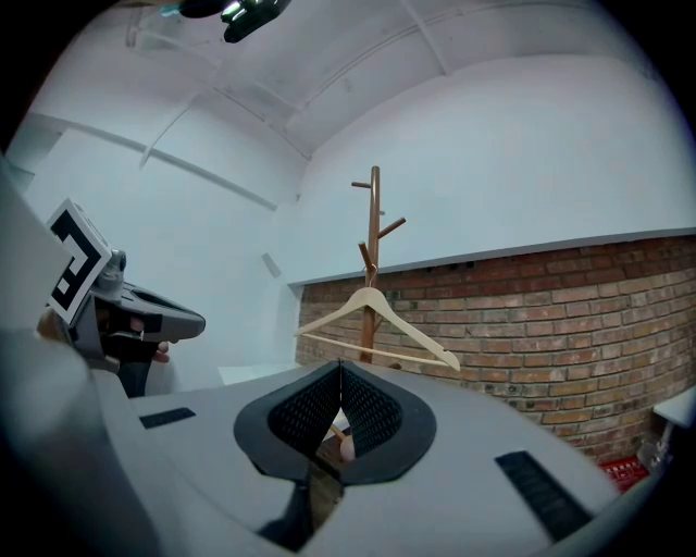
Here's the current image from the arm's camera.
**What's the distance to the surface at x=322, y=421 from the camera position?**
8.2 centimeters.

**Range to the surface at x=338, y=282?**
112.1 centimeters.

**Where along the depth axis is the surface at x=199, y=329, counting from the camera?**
14.5 centimeters.

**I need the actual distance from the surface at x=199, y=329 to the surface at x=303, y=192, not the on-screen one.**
165.2 centimeters.

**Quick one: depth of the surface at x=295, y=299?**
133.8 centimeters.

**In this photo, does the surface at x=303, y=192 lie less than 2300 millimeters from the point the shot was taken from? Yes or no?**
Yes.

